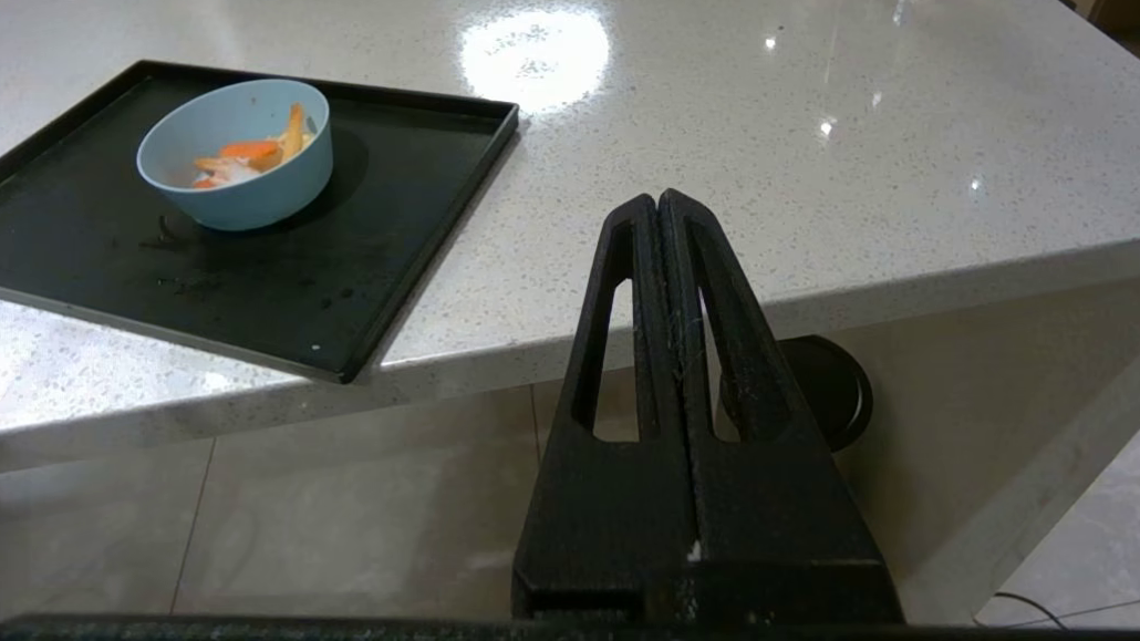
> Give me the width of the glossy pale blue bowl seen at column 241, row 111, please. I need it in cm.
~11.5 cm
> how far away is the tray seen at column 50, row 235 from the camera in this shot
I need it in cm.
~47.9 cm
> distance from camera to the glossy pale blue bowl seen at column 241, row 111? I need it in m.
~0.505 m
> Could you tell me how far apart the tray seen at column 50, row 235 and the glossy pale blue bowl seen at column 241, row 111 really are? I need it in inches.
~5.9 in
